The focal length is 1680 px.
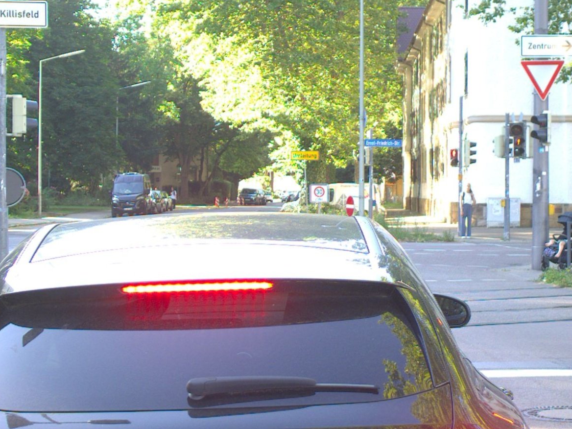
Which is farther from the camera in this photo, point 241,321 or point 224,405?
point 241,321

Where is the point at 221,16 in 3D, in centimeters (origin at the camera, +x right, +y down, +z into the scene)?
(-289, -878, 7486)

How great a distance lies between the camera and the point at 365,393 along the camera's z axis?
386 cm

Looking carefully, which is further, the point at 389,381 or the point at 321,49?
the point at 321,49

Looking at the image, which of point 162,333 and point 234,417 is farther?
point 162,333

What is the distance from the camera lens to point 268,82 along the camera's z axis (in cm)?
7483

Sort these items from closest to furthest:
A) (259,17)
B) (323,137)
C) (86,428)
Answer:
(86,428), (259,17), (323,137)

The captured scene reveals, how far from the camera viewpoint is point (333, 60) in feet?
205

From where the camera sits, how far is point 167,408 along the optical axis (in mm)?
3796

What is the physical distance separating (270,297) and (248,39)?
65442mm

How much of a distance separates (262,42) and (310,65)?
349 inches

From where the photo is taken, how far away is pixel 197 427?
3.72m

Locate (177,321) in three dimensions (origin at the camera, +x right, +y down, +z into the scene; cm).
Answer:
(-27, 26, 413)

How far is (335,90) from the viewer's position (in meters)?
65.2

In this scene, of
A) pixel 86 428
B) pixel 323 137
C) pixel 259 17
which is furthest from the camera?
pixel 323 137

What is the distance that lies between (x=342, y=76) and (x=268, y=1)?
5.96m

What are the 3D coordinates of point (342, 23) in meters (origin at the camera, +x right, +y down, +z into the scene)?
(2.07, -6.98, 61.64)

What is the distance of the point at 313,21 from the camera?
62.9 metres

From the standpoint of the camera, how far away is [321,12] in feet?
210

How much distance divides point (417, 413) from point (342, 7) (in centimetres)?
6070

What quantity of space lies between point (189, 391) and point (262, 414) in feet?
0.68

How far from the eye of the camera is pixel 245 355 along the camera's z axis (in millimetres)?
3912

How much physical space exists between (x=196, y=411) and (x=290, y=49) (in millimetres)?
62770
